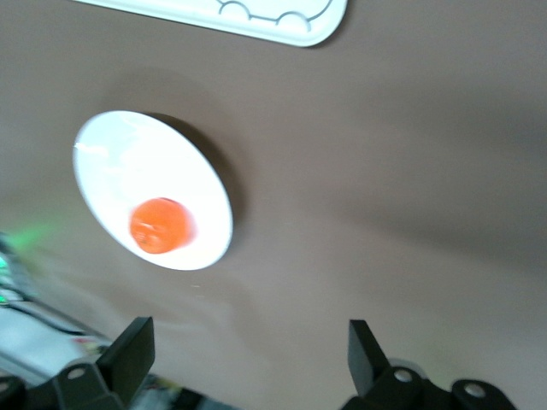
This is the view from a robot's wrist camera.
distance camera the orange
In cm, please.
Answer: 40 cm
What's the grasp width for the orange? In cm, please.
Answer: 7 cm
